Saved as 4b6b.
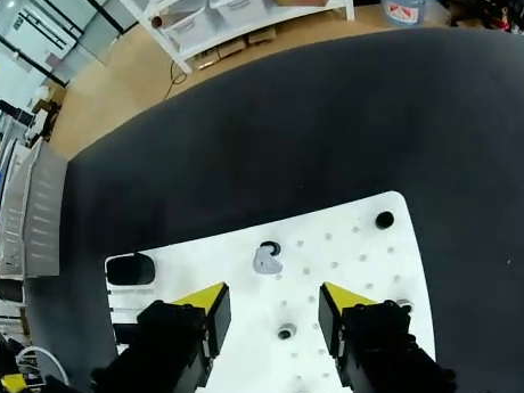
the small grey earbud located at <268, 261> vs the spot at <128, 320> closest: The small grey earbud located at <268, 261>
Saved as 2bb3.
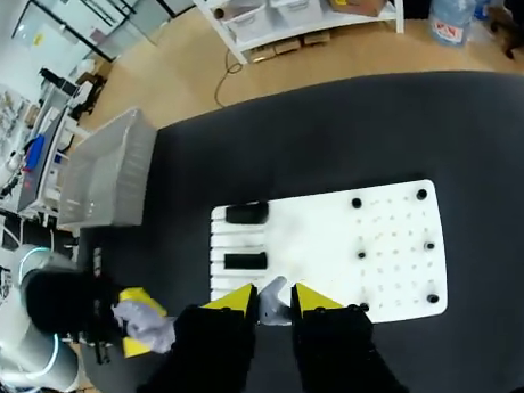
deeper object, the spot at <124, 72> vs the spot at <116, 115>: The spot at <124, 72>
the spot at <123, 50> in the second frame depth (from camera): 2917 mm
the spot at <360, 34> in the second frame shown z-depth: 1238 mm
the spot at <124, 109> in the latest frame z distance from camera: 2161 mm
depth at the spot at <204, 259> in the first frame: 184 mm
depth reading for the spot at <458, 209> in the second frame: 213 mm
